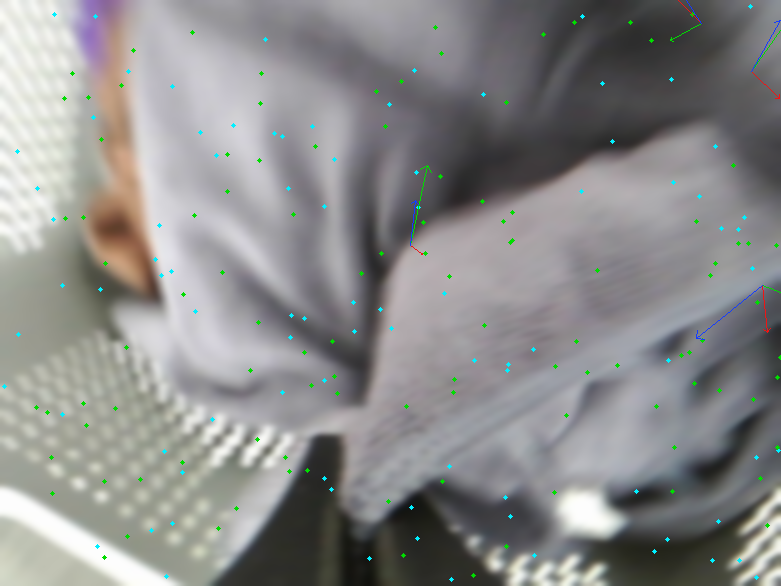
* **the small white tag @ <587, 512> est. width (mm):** 30
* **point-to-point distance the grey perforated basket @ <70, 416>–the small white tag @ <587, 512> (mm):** 222
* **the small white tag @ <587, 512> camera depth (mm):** 293
